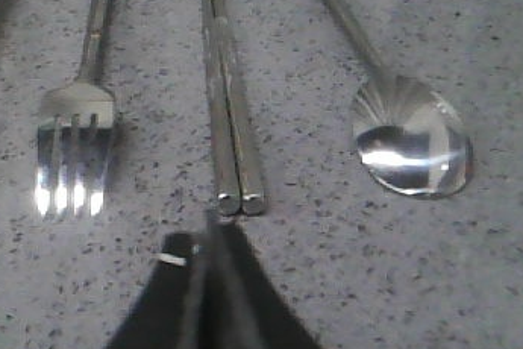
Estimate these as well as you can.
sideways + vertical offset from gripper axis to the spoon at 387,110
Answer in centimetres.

Right by 6.2 centimetres / down by 2.8 centimetres.

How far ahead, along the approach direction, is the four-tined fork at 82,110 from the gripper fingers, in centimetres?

11.7 centimetres.

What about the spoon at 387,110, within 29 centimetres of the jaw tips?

Yes.

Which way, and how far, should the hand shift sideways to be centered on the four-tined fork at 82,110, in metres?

Left by 0.039 metres.

